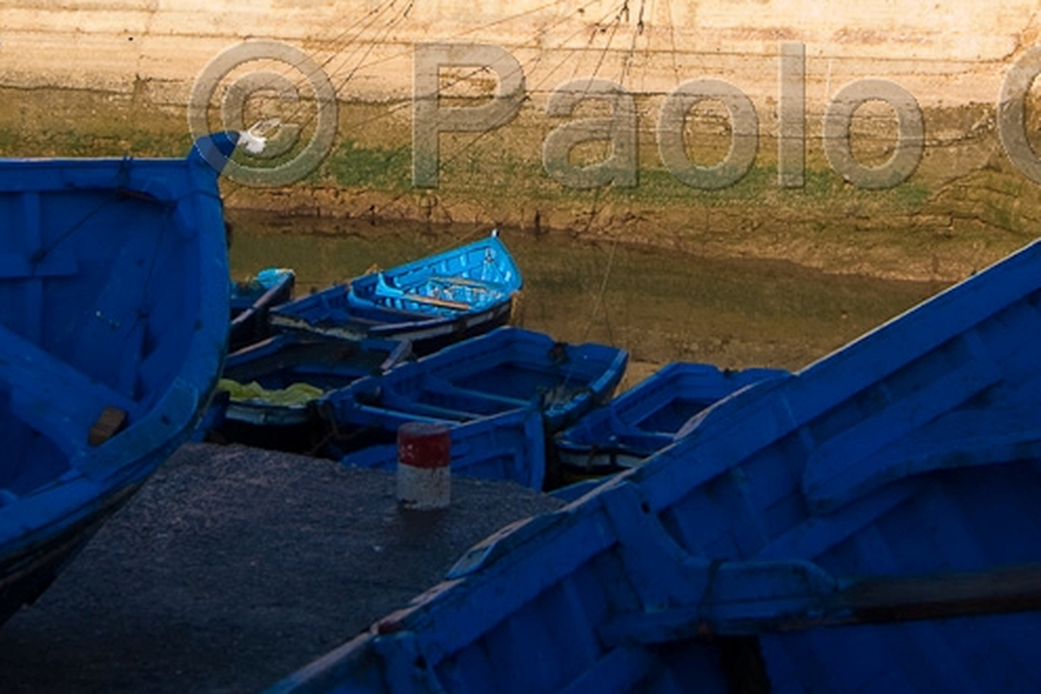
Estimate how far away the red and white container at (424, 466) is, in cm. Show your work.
Endpoints: (424, 422), (423, 511)
Actual size: about 34.3 cm
Size in pixels = sqrt((424 - 423)^2 + (511 - 422)^2) = 89 px
Focal length: about 1700 px
Distance = focal length * actual size / size in pixels = 1700 * 34.3 / 89 = 655.2 cm
